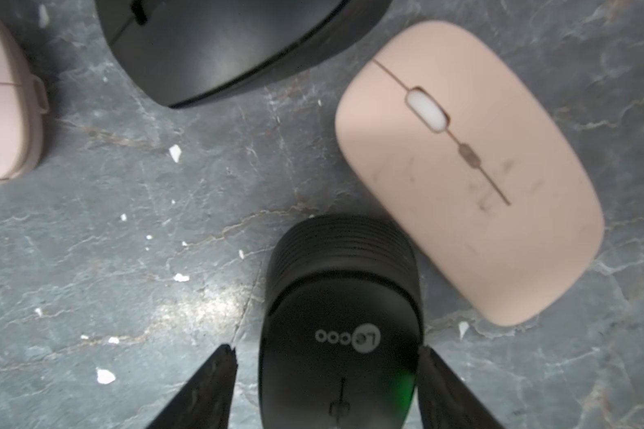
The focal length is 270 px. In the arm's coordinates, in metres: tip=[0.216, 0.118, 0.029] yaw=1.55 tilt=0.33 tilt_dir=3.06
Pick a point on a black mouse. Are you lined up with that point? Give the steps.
Black mouse: pixel (213, 25)
Where the gripper would land: (330, 358)
Offset right in the image ~ -0.033 m
Offset up in the image ~ 0.098 m
Image right, in the arm's axes = (cos(yaw), sin(yaw)) = (cos(1.55), sin(1.55)) = (0.021, 1.000)
Image up, in the arm's axes = (-sin(yaw), cos(yaw)) = (-1.000, 0.021)
Move = offset right * image right + offset up * image up = -0.033 * (0.021, 1.000) + 0.098 * (-1.000, 0.021) = (-0.099, -0.031) m
Goal = tip + move = (0.216, 0.118) + (-0.099, -0.031) = (0.117, 0.087) m
Length of the move = sqrt((-0.099)**2 + (-0.031)**2) = 0.104 m
Lined up (within 0.02 m)? 0.104 >= 0.02, so no
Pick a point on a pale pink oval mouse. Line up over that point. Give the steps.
Pale pink oval mouse: pixel (455, 148)
Where the gripper would land: (330, 358)
Offset right in the image ~ 0.039 m
Offset up in the image ~ 0.068 m
Image right, in the arm's axes = (cos(yaw), sin(yaw)) = (cos(1.55), sin(1.55)) = (0.021, 1.000)
Image up, in the arm's axes = (-sin(yaw), cos(yaw)) = (-1.000, 0.021)
Move = offset right * image right + offset up * image up = 0.039 * (0.021, 1.000) + 0.068 * (-1.000, 0.021) = (-0.067, 0.040) m
Goal = tip + move = (0.216, 0.118) + (-0.067, 0.040) = (0.149, 0.158) m
Length of the move = sqrt((-0.067)**2 + 0.040**2) = 0.078 m
Lined up to begin with (within 0.02 m)? 0.078 >= 0.02, so no
